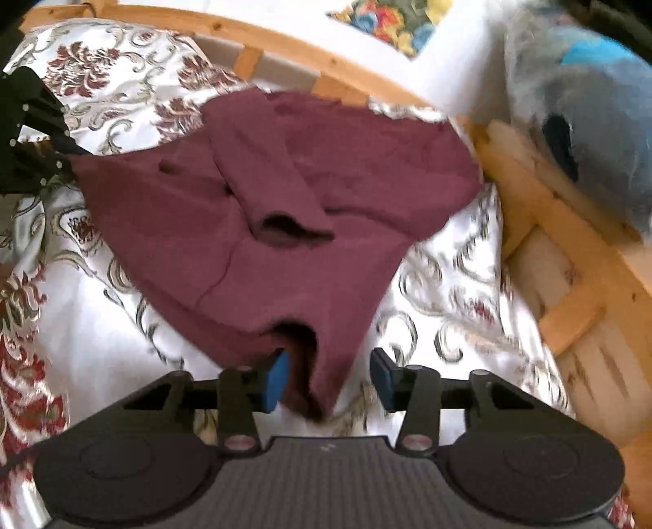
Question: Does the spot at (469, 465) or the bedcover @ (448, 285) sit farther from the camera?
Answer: bedcover @ (448, 285)

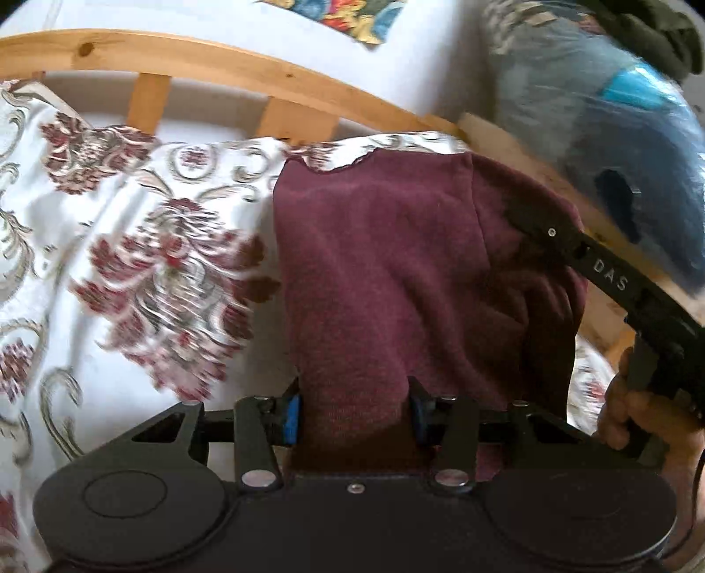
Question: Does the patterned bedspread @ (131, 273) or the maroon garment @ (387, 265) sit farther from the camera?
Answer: patterned bedspread

